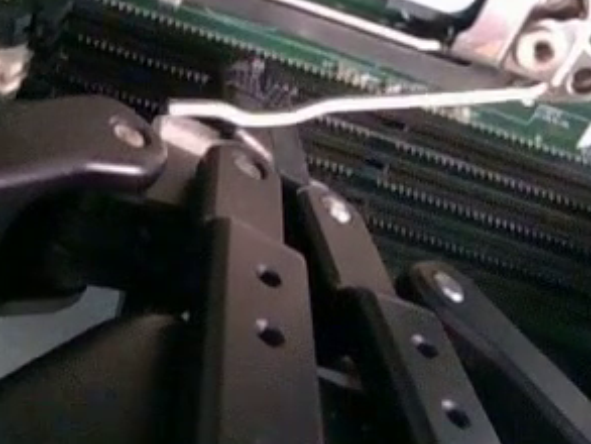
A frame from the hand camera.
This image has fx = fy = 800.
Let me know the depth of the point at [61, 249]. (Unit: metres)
Approximately 0.104 m.
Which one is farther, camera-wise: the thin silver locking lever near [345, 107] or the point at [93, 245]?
The thin silver locking lever near [345, 107].
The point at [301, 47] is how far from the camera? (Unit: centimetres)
Approximately 15.6 cm.
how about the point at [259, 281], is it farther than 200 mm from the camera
No.
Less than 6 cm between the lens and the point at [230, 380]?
No.
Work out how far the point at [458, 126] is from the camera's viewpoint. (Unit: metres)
Approximately 0.165 m.
